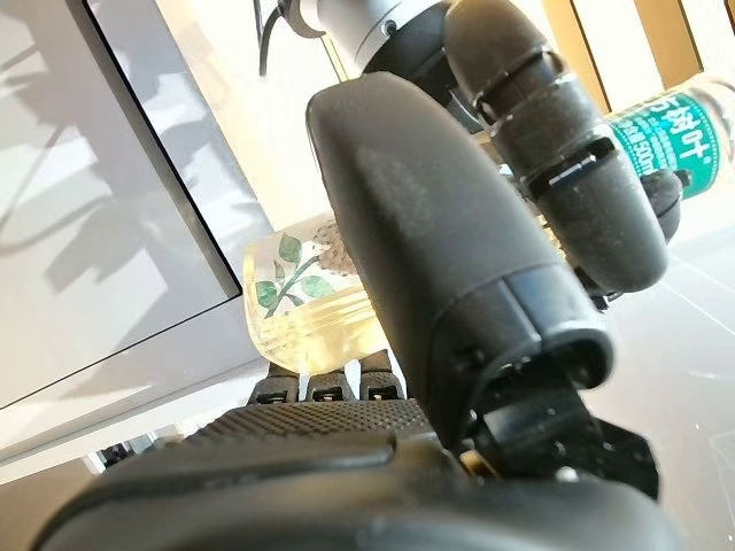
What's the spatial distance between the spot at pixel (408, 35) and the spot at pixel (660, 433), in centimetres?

That's roughly 27.1 centimetres.

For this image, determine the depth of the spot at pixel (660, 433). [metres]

I'd say 0.219 metres.

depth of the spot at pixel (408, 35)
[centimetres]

13.6 centimetres.

